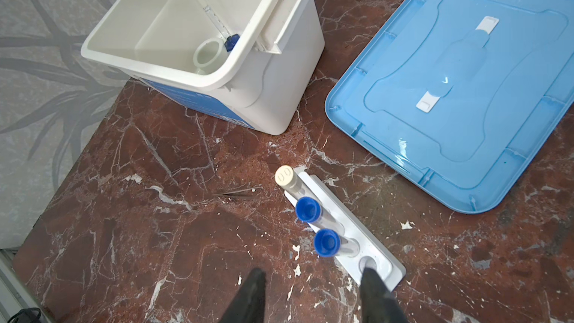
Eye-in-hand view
In this image, how far are the gripper's fingertips from the blue lid near (457, 91)? Tell me briefly.
=> I estimate 32.6 centimeters.
